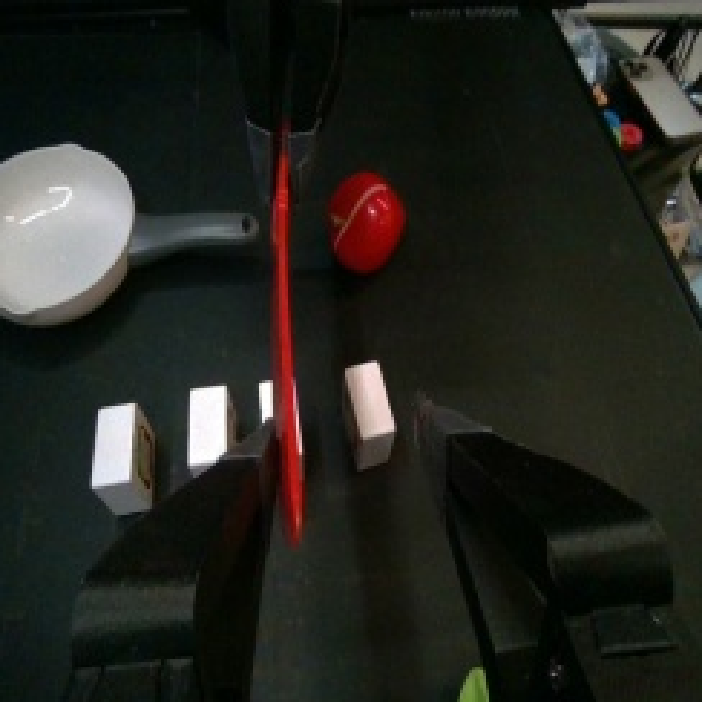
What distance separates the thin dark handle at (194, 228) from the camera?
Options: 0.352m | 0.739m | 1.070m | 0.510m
0.352m
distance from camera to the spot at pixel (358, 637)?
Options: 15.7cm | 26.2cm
26.2cm
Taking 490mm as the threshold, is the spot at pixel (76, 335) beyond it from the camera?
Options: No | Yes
No
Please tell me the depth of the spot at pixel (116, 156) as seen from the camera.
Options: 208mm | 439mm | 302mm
439mm
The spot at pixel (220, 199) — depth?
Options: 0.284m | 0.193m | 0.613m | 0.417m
0.417m
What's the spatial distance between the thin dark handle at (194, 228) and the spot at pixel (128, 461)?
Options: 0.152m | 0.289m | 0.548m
0.152m
